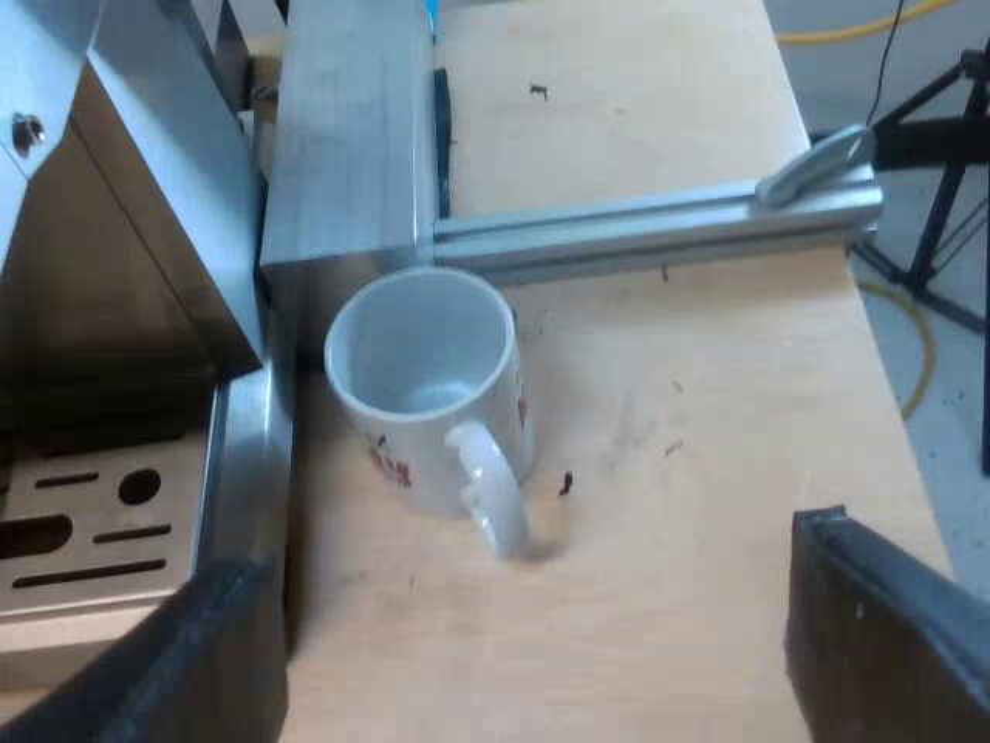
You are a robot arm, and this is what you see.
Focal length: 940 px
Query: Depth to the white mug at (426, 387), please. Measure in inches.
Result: 18.1
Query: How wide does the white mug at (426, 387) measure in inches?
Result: 3.0
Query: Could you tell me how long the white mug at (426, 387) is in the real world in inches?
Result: 4.6
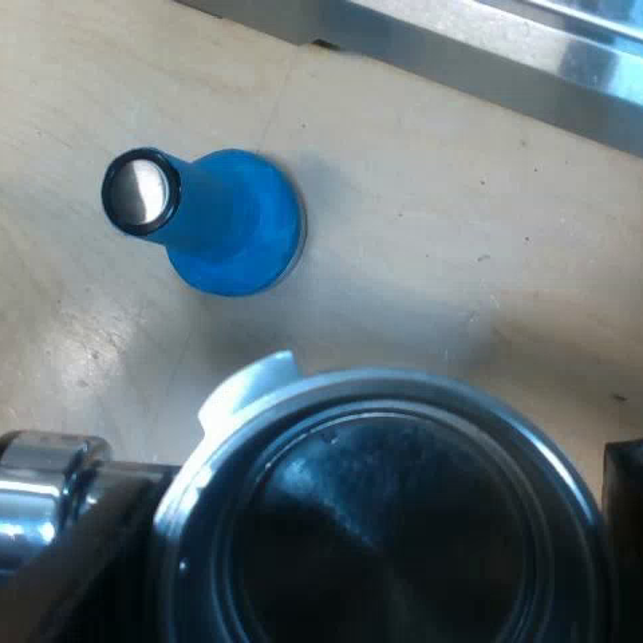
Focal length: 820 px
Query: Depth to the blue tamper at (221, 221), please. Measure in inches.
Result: 9.9
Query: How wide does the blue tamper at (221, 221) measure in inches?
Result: 1.9
